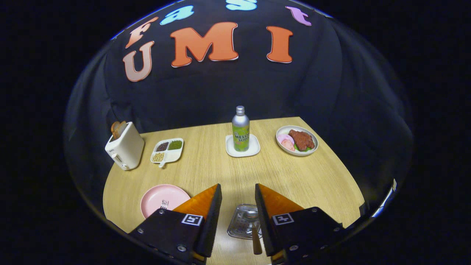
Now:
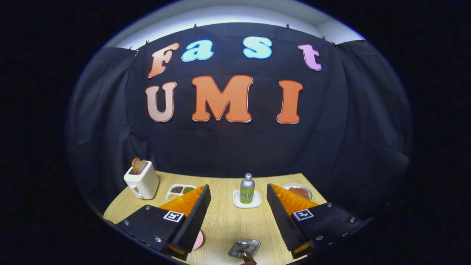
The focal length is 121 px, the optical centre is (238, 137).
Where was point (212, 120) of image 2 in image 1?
[194, 63]
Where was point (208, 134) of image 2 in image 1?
[191, 77]
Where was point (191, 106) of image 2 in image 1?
[170, 55]
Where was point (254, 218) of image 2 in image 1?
[254, 170]
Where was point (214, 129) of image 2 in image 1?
[197, 70]
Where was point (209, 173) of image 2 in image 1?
[197, 121]
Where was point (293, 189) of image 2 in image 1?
[294, 132]
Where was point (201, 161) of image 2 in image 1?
[187, 112]
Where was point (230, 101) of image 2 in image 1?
[213, 43]
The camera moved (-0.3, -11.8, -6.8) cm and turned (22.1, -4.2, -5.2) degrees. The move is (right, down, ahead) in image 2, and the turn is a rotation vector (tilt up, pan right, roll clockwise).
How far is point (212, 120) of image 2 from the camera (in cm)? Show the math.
Same point in image 1: (194, 63)
Lens distortion: too large to triangulate
Estimated depth ≈ 69.3 cm
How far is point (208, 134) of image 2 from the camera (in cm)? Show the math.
Same point in image 1: (191, 77)
Lens distortion: too large to triangulate
Estimated depth ≈ 72.4 cm
